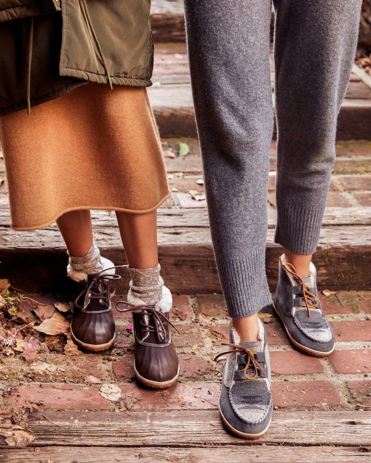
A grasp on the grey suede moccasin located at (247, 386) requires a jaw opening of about 0.10 meters.
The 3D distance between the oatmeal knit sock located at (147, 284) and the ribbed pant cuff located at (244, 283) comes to 0.23 meters.
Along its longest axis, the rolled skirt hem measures 0.33 meters.
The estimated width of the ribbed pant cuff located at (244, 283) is 0.12 meters.
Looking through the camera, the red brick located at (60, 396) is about 1.47 meters away.
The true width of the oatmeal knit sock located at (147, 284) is 0.08 meters.
